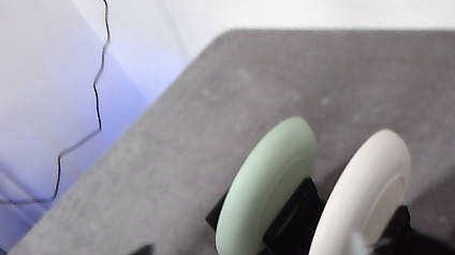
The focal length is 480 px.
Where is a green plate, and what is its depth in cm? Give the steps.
Location: (281, 161)
Endpoints: (220, 254), (307, 123)
Size in the image = √((307 - 220)² + (254 - 123)²) = 157 px
Real size ≈ 18.5 cm
Depth = focal length · real size / size in the image = 480 · 18.5 / 157 = 56.6 cm
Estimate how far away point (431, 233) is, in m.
0.590
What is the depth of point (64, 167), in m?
1.593
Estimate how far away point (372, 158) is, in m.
0.443
